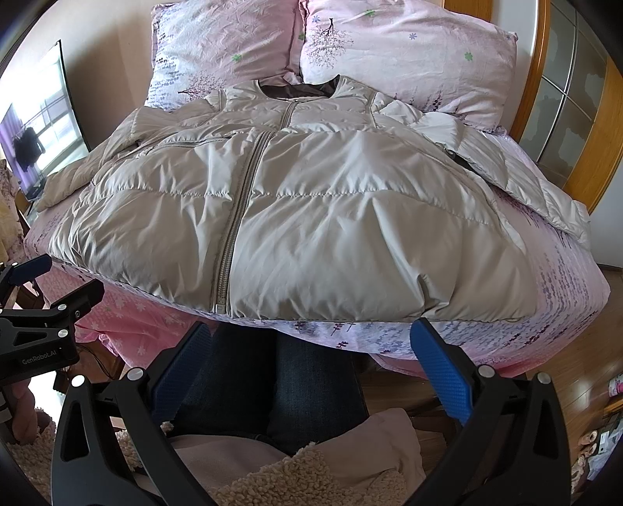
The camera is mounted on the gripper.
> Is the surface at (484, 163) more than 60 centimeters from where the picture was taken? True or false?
False
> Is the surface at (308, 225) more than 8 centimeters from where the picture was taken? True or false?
True
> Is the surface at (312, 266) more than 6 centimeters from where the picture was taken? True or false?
True
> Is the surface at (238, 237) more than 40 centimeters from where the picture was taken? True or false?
False
